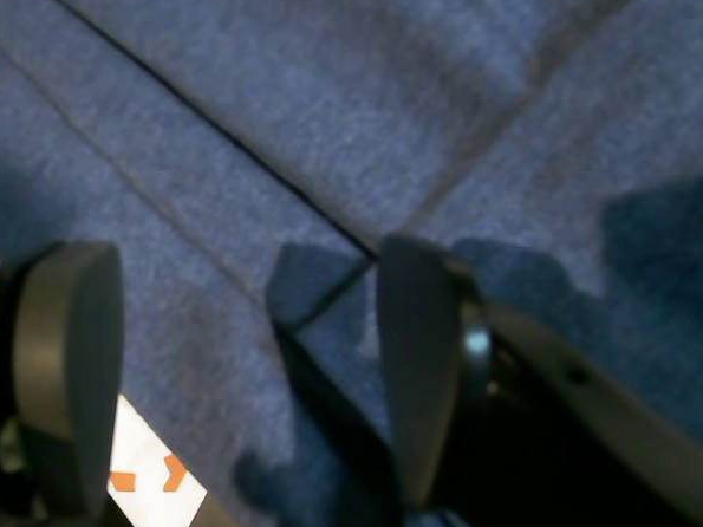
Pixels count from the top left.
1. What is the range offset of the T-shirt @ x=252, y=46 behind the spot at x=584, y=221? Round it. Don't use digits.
three centimetres
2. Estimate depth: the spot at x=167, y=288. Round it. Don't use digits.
twenty centimetres
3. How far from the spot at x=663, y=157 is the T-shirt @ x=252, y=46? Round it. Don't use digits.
twelve centimetres
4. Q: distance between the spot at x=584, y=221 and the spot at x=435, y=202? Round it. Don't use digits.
four centimetres
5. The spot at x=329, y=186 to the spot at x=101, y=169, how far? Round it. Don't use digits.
eight centimetres
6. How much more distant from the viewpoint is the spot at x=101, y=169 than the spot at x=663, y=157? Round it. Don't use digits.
four centimetres
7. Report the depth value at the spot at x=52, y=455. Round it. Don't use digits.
eight centimetres
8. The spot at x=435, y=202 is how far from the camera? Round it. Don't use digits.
eighteen centimetres
